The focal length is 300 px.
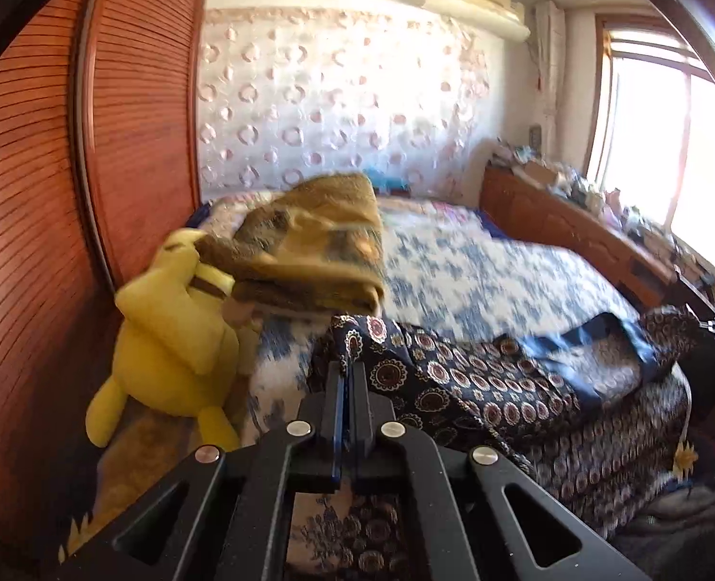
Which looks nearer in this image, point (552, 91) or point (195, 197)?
point (195, 197)

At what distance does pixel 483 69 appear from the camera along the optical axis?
1696mm

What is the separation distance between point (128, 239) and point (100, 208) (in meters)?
0.149

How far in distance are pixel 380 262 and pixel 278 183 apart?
1.973 meters

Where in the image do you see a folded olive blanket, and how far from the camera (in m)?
(316, 245), 0.320 m

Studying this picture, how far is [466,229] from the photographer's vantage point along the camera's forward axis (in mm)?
1384

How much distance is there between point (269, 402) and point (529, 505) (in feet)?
0.660

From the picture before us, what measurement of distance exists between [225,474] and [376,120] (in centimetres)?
225.2

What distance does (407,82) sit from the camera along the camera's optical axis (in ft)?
5.693

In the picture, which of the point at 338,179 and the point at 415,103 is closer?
the point at 338,179

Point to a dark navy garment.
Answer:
(474, 389)

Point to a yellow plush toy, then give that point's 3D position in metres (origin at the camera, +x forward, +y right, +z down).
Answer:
(173, 341), at (0.327, -0.240, 0.065)

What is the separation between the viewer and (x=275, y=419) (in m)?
0.199

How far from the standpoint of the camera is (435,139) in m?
2.018

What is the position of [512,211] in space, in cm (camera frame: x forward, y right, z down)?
(195.2, 116.8, -60.1)

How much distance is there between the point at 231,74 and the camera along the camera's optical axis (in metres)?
1.486

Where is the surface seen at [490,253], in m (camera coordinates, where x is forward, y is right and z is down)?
(0.478, 0.233, -0.066)

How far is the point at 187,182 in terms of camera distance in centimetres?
99.1

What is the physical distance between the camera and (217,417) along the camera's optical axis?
37.1 centimetres

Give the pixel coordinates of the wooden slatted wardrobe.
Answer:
(34, 217)

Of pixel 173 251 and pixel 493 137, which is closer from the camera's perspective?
pixel 173 251
